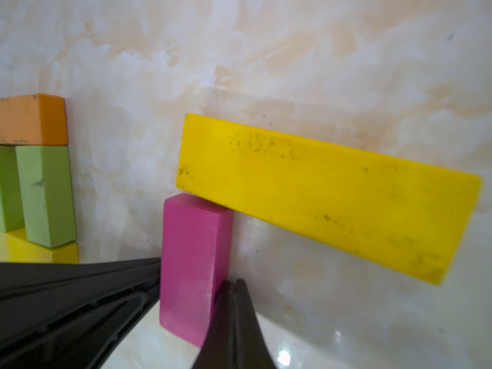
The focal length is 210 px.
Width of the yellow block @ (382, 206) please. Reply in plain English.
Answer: The estimated width of the yellow block @ (382, 206) is 1.1 inches.
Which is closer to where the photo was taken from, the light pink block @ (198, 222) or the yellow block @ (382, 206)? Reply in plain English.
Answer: Comparing the light pink block @ (198, 222) with the yellow block @ (382, 206), the nearer to the camera is the yellow block.
